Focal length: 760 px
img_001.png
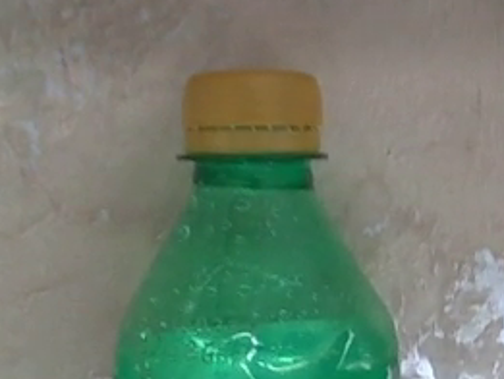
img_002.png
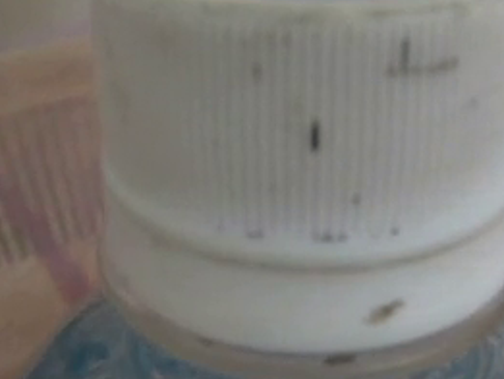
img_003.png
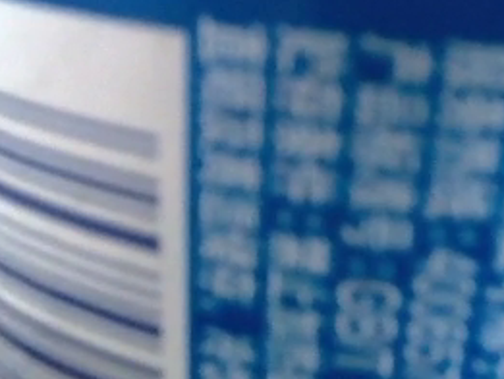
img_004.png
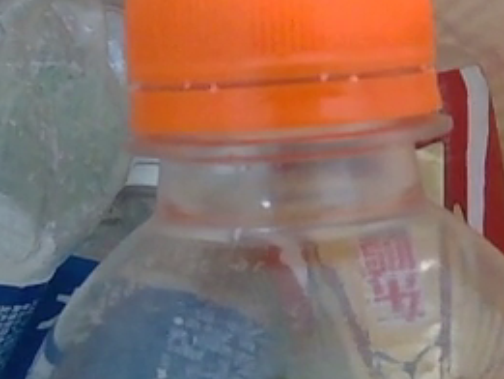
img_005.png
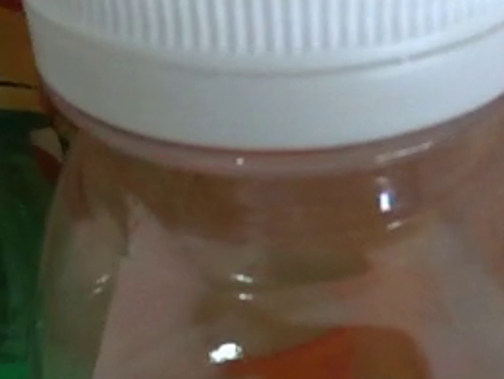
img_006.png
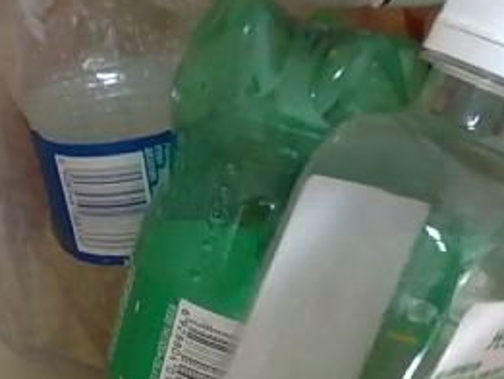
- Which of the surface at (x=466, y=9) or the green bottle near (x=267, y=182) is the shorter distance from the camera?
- The surface at (x=466, y=9).
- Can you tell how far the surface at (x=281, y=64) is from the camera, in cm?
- 16.7 centimetres.
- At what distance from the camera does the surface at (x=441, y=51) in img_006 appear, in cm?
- 13.9 centimetres.
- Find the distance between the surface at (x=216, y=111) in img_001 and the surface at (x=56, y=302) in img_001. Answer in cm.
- 7.7 centimetres.
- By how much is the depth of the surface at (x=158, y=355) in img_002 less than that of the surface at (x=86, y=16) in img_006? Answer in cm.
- 13.0 centimetres.
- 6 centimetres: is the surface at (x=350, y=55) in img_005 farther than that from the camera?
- No.
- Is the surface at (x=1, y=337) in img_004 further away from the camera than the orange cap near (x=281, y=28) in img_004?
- Yes.
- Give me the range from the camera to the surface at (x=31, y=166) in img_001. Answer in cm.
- 19.2 centimetres.
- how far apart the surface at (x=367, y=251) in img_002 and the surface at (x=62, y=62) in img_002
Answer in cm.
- 19.1 centimetres.
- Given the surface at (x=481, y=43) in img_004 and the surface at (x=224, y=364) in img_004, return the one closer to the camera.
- The surface at (x=224, y=364) in img_004.
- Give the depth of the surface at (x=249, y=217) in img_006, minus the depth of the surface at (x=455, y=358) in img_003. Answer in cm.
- 11.8 centimetres.
